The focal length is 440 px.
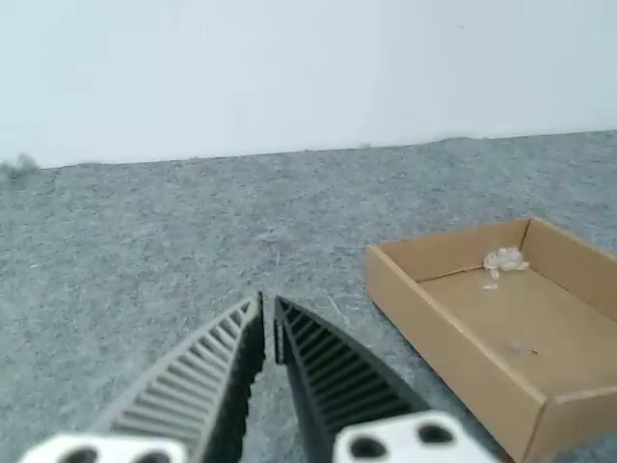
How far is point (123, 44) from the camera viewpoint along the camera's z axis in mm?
463

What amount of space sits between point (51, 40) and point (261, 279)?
34.1cm

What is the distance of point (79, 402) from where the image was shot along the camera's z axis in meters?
0.241

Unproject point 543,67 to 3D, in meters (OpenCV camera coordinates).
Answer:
(0.309, -0.206, 0.560)

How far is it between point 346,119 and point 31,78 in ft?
1.187

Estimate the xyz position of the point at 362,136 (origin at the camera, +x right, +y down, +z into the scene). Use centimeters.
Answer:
(8.4, -12.4, 58.7)

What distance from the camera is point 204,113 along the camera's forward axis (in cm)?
52.9

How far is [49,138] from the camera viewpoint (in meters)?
0.517

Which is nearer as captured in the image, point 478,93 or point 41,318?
point 41,318

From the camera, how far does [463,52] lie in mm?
530

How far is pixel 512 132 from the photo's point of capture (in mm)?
622

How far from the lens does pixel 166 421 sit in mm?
80

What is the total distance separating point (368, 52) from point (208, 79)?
0.188 metres

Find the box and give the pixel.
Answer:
(453, 329)

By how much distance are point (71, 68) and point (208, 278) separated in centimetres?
30.4

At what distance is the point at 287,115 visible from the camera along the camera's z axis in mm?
549

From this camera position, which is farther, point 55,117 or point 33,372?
point 55,117
